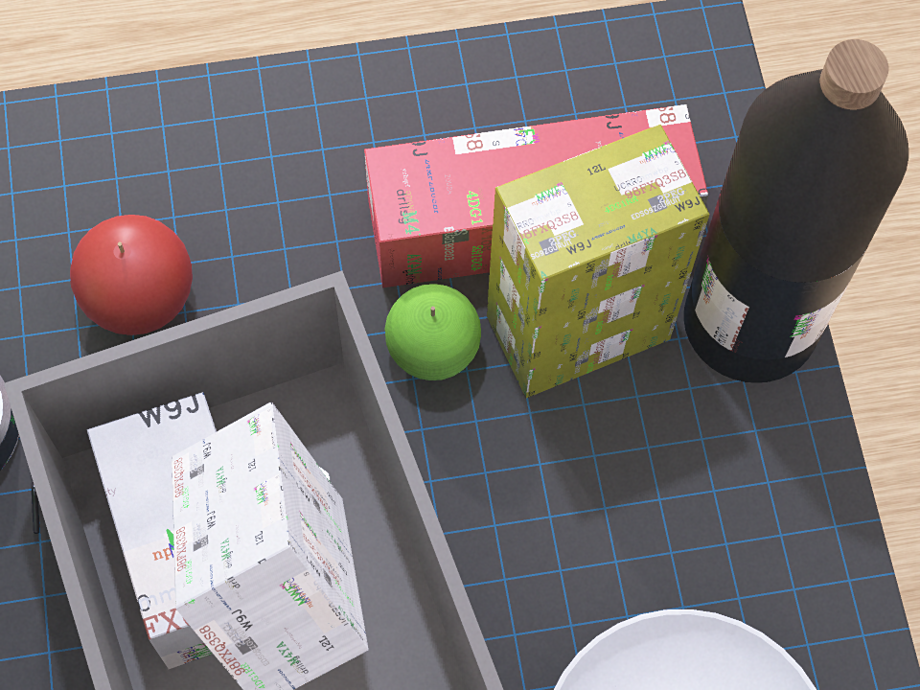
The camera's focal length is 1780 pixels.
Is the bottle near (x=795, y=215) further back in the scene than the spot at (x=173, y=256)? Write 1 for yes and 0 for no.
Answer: 0
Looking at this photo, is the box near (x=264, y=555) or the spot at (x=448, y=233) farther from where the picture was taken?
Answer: That would be the spot at (x=448, y=233).
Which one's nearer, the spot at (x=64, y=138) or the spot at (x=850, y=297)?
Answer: The spot at (x=64, y=138) is nearer the lens.
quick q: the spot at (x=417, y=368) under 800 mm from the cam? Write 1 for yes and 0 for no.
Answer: 0
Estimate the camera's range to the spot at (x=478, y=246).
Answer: 1115 mm or so.
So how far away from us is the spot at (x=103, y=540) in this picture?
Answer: 1081 mm or so.
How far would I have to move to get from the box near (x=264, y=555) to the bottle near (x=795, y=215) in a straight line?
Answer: Straight line: 322 mm.
